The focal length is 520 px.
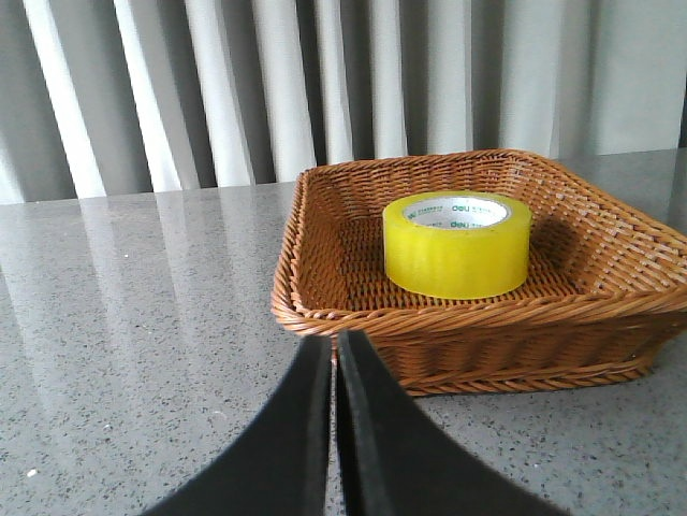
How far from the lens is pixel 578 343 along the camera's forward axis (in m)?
0.278

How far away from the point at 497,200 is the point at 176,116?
0.498m

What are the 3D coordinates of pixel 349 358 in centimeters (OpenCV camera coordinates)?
(0.1, 2.3, 9.7)

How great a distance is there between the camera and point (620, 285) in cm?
34.8

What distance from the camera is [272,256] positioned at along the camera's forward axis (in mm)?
510

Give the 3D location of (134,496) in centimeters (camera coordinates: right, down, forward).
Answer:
(-10.0, 12.5, 25.4)

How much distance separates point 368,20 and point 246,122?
22.0 cm

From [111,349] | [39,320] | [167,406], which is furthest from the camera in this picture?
[39,320]

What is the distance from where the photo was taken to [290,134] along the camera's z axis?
2.495 ft

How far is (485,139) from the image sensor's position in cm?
79.7

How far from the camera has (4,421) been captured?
312mm

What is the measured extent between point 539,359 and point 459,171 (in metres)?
0.297

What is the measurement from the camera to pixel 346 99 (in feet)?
2.447

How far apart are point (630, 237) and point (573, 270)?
2.21 inches

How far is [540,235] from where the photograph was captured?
0.460 metres

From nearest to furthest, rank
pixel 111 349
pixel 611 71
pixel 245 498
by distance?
pixel 245 498 < pixel 111 349 < pixel 611 71

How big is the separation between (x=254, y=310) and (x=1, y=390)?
17.2 cm

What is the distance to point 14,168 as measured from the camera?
0.758 metres

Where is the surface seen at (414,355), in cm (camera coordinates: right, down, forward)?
(3.8, 6.4, 28.0)

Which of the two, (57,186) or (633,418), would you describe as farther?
(57,186)

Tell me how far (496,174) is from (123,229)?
428mm

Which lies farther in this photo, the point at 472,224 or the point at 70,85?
the point at 70,85
